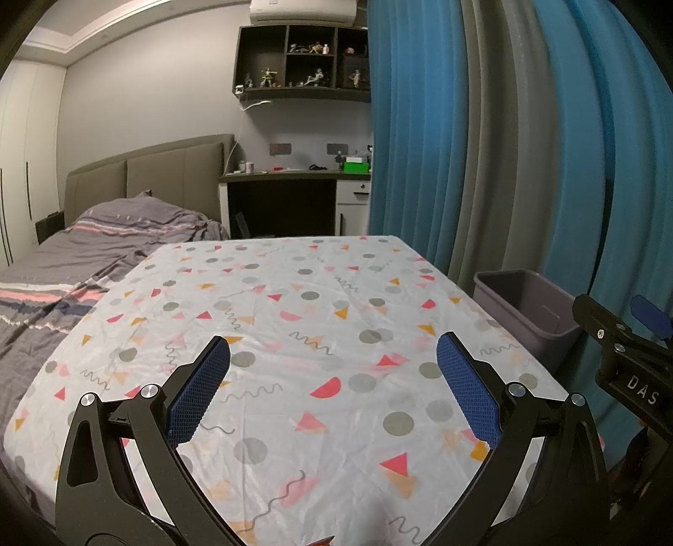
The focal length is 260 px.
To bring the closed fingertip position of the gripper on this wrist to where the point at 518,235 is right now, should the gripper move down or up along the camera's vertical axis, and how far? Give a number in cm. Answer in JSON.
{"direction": "up", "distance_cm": 11.5}

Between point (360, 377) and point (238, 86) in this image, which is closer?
point (360, 377)

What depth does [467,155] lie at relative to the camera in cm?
60.6

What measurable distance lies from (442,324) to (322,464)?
285 mm

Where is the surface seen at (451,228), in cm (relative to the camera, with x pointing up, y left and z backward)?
(12.1, -35.8, -72.4)

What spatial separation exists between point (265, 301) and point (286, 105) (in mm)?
1901

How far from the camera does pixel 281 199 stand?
169.4 cm

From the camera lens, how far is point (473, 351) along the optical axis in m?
0.31

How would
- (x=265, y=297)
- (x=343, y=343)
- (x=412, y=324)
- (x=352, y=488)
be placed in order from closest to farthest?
(x=352, y=488)
(x=343, y=343)
(x=412, y=324)
(x=265, y=297)

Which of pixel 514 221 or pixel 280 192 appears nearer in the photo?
pixel 514 221

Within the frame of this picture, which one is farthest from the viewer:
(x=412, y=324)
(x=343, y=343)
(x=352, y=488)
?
(x=412, y=324)

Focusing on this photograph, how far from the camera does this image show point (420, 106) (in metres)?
0.82

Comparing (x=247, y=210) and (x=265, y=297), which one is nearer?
(x=265, y=297)

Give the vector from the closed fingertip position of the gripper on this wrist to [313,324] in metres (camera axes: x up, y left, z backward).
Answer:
(-0.049, 0.030, -0.249)

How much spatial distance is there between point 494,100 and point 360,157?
139.0 centimetres

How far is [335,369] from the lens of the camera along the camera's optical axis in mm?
291

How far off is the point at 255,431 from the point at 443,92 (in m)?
0.95

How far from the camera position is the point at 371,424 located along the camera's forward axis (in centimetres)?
21.9

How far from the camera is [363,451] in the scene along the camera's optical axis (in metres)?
0.19

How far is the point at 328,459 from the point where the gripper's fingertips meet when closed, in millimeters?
144

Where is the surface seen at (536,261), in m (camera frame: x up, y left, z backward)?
(0.016, -0.501, -0.491)

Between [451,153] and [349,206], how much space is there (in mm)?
947

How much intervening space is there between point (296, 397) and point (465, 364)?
8.51 inches

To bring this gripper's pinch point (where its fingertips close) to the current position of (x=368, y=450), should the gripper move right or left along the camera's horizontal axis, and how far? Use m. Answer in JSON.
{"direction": "right", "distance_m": 0.032}

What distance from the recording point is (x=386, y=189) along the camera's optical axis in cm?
127.6

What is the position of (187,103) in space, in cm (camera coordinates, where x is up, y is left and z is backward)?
(135.2, 120.6, -153.2)

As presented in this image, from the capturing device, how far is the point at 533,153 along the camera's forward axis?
0.41 m
